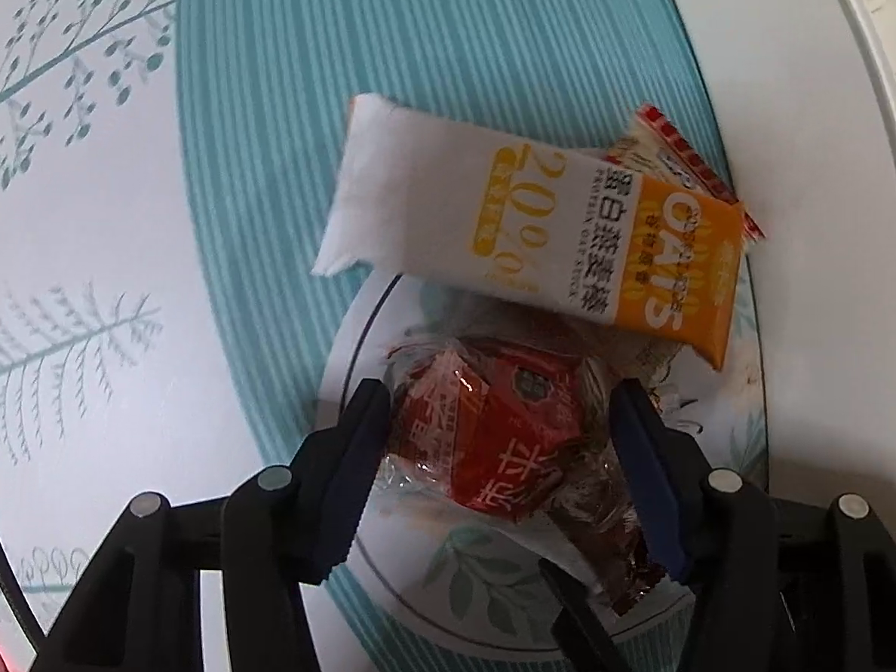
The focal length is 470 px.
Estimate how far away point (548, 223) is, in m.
0.119
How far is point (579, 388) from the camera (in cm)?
10.7
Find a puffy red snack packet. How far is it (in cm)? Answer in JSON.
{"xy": [497, 441], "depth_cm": 9.7}
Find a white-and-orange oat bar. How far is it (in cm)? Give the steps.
Location: (535, 230)
Edges: (521, 301), (557, 147)
Size in the image = sqrt((557 - 521)^2 + (301 - 147)^2) = 158 px
True size: about 4.2 cm
Depth = focal length * true size / size in the image = 470 * 4.2 / 158 = 12.5 cm
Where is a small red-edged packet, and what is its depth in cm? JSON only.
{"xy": [685, 154], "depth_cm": 14.3}
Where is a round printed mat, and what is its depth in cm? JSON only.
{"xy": [421, 584], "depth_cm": 12.9}
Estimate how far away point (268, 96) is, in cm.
12.3
